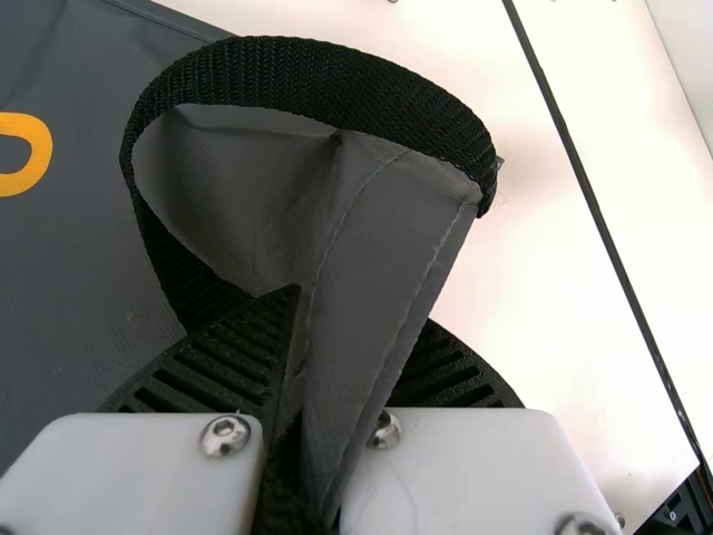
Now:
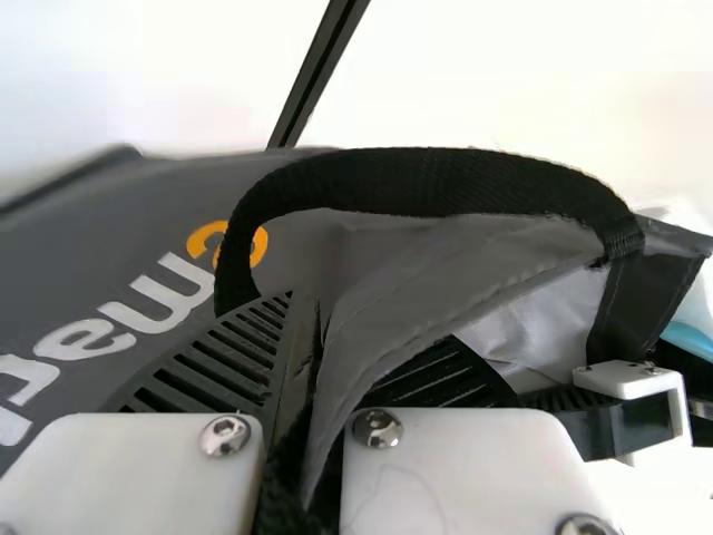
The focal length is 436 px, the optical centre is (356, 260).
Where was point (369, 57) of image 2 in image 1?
out of view
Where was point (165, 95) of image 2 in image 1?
out of view
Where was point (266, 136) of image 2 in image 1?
out of view
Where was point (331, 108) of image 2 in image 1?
out of view
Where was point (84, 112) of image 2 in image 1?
out of view
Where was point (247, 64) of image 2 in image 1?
out of view
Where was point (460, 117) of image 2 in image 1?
out of view
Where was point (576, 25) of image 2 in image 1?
out of view
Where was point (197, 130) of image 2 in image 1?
out of view
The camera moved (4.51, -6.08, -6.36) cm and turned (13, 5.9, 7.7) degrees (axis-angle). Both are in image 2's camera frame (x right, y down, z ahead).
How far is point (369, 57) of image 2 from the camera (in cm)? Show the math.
Match in image 1: out of view, so can't triangulate
Estimated depth ≈ 44.4 cm
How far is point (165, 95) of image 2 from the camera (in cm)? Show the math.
Match in image 1: out of view, so can't triangulate
Estimated depth ≈ 35.9 cm
